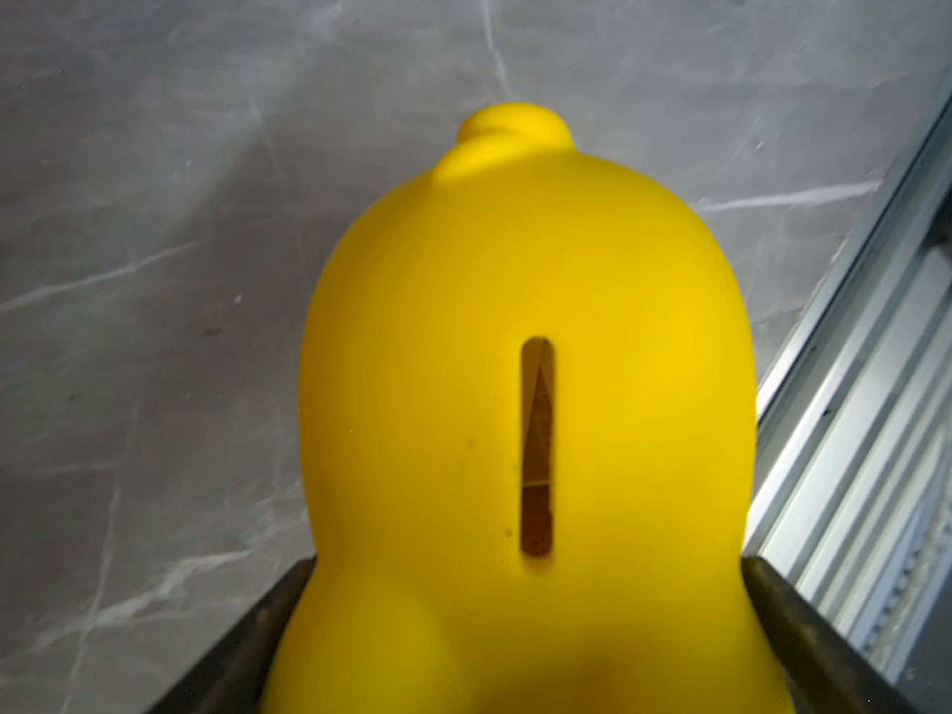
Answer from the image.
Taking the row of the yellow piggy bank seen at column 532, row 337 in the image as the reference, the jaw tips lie below it.
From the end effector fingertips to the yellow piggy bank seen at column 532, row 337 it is 6 cm.
